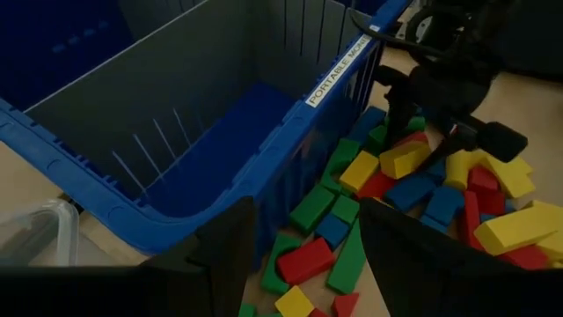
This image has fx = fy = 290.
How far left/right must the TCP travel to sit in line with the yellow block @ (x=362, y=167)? 9.6 cm right
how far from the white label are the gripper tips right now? 14.0 cm
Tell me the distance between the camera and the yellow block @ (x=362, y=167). 38.7 cm
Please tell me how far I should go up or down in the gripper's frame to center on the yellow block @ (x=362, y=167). 8.5 cm down
